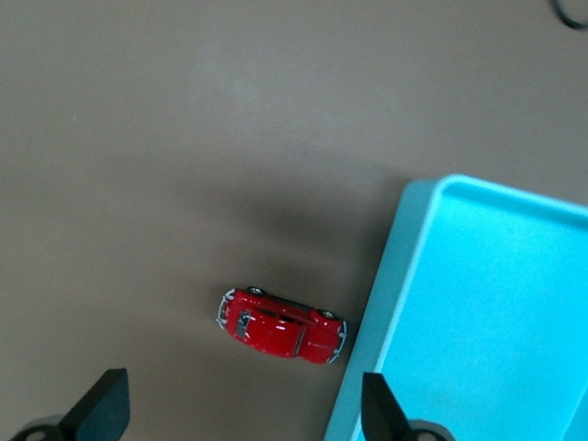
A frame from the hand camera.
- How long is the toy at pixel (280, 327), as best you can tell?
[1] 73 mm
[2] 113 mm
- 2
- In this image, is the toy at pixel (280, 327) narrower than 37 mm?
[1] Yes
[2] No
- 2
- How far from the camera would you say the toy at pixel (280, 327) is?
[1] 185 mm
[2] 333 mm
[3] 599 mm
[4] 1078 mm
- 2
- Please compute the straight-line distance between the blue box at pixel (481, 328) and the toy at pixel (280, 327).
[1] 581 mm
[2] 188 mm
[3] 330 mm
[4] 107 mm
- 2
